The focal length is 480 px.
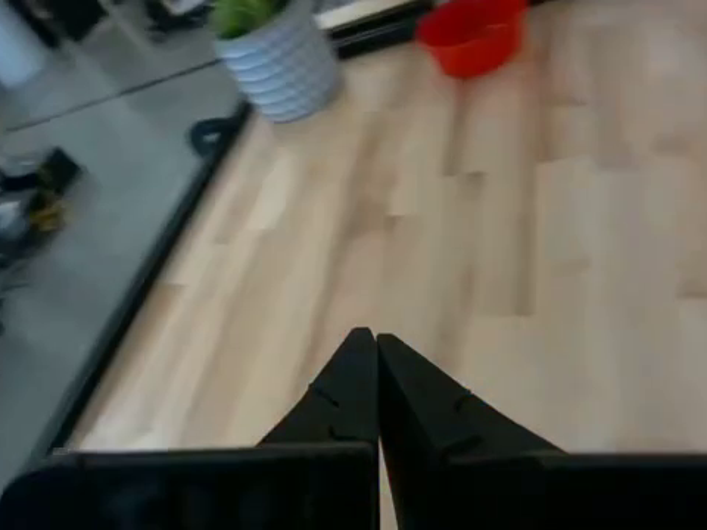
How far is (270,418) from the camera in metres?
0.370

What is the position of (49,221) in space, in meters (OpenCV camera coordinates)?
(-1.916, -0.273, 2.918)

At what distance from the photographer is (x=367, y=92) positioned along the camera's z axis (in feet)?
2.009

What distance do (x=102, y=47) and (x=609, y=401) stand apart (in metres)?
5.989

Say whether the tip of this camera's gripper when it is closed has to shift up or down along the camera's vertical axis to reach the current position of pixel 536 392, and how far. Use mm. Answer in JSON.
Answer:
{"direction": "down", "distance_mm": 60}

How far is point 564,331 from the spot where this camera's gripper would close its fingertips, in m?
0.250

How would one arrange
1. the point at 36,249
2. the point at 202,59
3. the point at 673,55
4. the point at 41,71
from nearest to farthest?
the point at 673,55 → the point at 36,249 → the point at 202,59 → the point at 41,71

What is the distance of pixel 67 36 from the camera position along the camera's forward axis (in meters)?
4.596

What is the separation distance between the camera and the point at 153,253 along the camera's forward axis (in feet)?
1.838

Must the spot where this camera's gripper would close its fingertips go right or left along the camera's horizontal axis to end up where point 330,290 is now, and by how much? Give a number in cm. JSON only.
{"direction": "left", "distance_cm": 2.7}

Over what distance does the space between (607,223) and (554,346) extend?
0.109 meters

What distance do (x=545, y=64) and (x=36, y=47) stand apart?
562.1 centimetres

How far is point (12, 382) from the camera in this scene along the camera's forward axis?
2.063m

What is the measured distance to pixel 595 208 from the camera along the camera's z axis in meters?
0.369

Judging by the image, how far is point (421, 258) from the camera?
16.06 inches

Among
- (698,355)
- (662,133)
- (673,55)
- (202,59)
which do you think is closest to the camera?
(698,355)

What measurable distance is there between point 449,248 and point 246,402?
0.695 ft

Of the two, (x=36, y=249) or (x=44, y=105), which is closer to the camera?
(x=36, y=249)

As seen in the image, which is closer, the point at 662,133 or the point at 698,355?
the point at 698,355

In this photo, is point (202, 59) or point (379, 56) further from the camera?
point (202, 59)

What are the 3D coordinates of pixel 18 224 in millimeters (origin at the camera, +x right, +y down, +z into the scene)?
(-2085, -251, 2871)

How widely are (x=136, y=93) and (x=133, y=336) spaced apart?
3854mm

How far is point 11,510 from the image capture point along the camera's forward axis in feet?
0.116

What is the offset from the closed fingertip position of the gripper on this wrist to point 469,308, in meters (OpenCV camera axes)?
(0.080, 0.013, 0.250)

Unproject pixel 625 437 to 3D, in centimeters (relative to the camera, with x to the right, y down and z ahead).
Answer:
(15.2, 9.7, 26.9)

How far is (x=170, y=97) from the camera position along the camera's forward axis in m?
3.361

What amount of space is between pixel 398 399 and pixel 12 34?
231.15 inches
